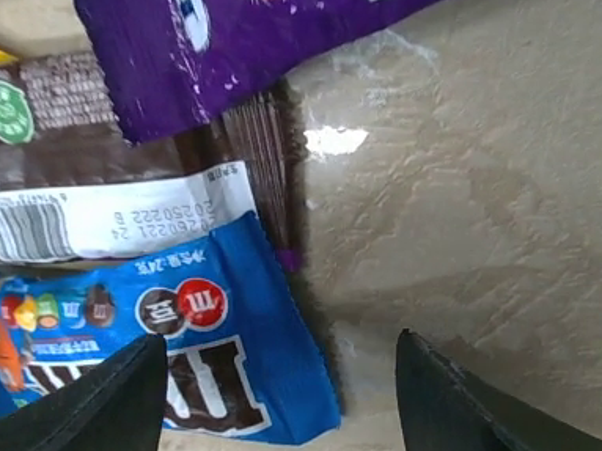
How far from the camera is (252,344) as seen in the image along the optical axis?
0.498 feet

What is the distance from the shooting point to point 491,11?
117mm

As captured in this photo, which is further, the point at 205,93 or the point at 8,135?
the point at 8,135

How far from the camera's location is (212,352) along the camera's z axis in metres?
0.153

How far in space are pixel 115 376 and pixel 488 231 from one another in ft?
0.265

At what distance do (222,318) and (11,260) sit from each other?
7.1 cm

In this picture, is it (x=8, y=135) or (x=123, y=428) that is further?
(x=8, y=135)

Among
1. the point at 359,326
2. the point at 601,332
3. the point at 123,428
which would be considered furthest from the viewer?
the point at 359,326

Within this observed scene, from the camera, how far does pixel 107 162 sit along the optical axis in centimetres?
15.0

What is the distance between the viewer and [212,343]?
15.2 cm

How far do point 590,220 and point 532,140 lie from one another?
0.77 inches

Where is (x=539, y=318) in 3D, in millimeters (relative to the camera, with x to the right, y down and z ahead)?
(52, 20, 134)

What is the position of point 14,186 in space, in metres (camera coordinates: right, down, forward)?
(-0.077, -0.010, 0.164)

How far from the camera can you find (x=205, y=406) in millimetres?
157

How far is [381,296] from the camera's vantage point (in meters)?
0.149

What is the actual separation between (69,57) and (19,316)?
0.248 ft

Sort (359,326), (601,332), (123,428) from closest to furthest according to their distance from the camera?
(123,428), (601,332), (359,326)

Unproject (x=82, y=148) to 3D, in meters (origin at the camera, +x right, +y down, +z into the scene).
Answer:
(-0.053, -0.019, 0.151)

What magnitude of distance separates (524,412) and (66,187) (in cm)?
12.0

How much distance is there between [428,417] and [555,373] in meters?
0.042

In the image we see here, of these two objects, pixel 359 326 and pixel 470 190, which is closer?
pixel 470 190

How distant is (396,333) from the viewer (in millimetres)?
151

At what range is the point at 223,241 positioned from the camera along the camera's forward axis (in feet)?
0.477
